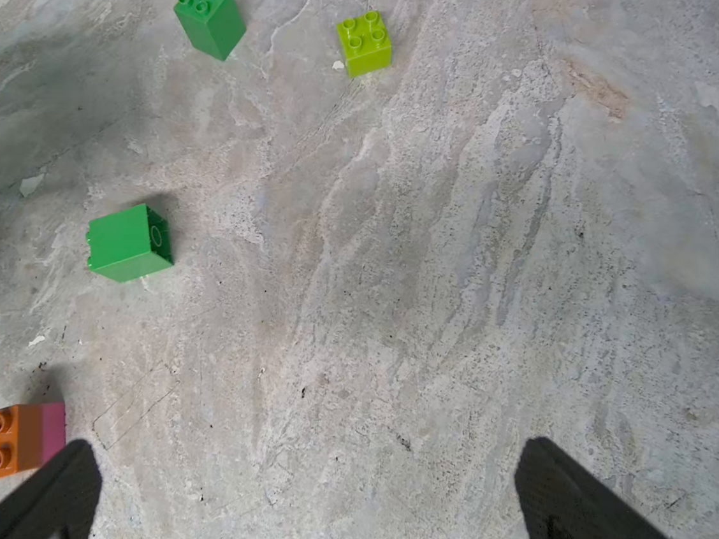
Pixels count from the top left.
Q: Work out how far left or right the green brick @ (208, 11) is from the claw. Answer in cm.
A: left: 6.8 centimeters
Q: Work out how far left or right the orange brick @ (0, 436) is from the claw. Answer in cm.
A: left: 16.0 centimeters
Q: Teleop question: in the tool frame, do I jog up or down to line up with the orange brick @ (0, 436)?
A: down
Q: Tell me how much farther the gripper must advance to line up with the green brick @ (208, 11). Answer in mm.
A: 276 millimeters
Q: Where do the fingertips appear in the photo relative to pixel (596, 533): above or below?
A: above
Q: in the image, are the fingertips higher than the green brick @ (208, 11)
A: no
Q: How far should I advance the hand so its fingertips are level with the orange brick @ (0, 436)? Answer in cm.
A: 9.2 centimeters
